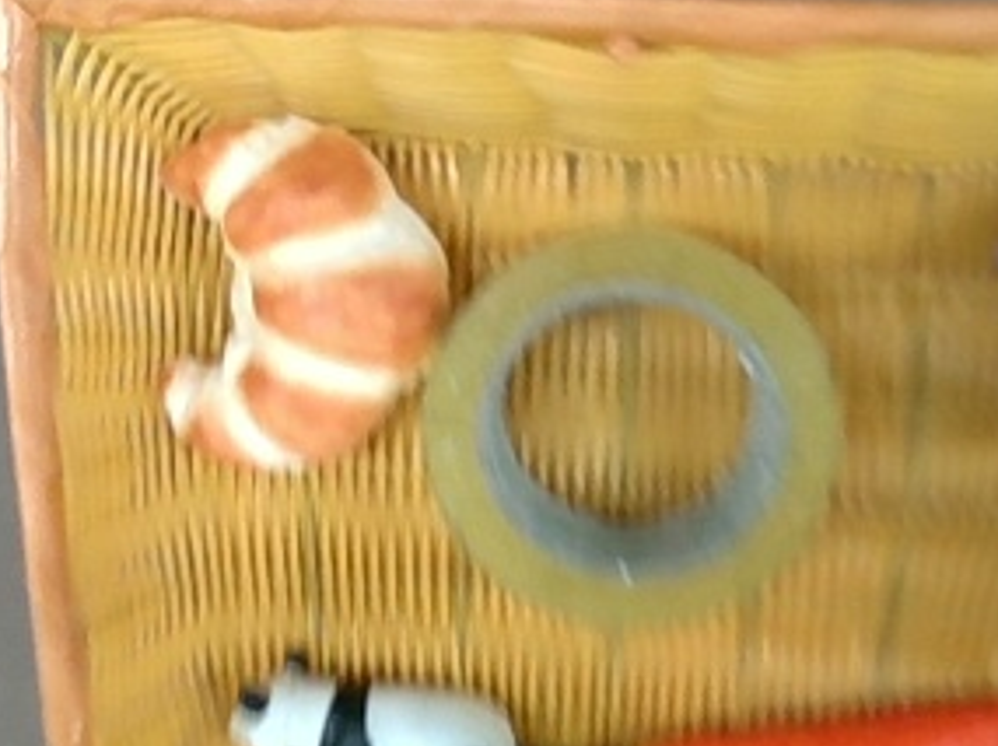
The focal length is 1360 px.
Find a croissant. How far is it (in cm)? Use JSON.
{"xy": [337, 264], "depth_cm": 36.2}
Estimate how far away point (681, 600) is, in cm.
38.3
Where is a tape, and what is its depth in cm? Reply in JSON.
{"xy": [607, 572], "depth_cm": 38.3}
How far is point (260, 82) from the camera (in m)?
0.371
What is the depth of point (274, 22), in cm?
34.3
